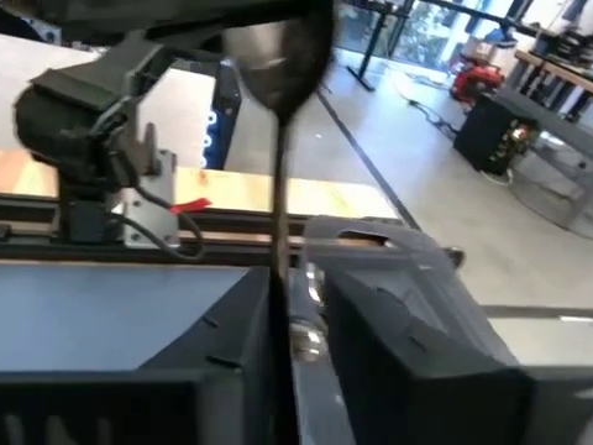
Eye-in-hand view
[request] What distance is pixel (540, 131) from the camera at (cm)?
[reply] 313.2 cm
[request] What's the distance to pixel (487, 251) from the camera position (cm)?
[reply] 227.9 cm
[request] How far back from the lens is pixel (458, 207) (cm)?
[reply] 262.3 cm
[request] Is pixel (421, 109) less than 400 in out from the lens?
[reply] yes
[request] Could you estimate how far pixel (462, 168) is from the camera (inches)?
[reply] 125.0 in
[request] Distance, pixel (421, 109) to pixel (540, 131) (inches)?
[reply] 50.4 in
